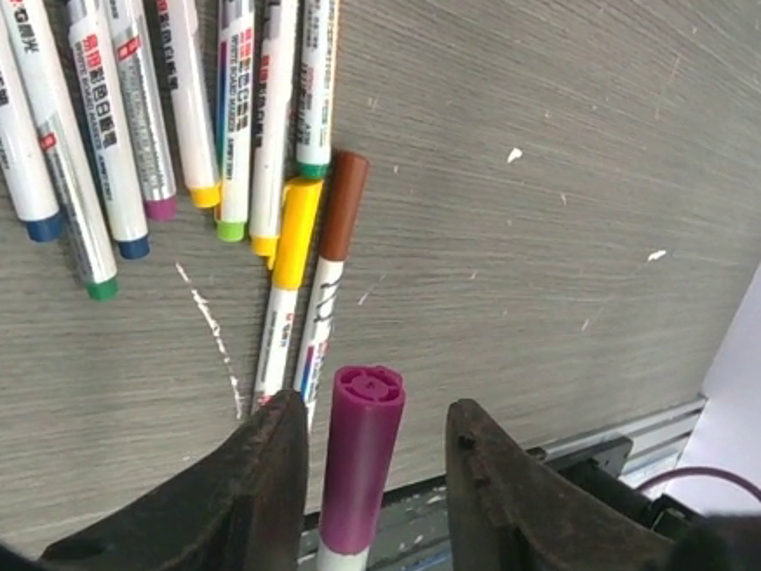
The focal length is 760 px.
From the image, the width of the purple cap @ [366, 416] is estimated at 11 millimeters.
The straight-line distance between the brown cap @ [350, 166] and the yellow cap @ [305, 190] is 23 millimeters.
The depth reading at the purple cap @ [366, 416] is 123 millimeters.
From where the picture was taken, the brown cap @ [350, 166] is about 275 millimeters away.
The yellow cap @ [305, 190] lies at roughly 261 millimeters from the camera.
